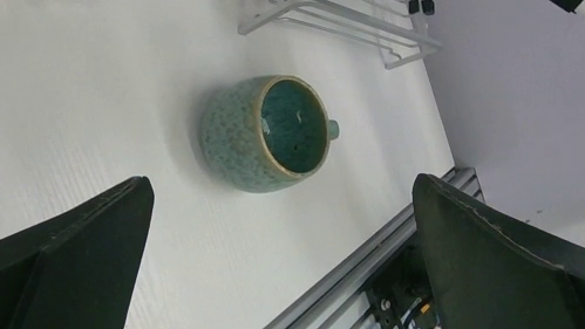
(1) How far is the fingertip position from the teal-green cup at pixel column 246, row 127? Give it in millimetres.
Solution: 226 mm.
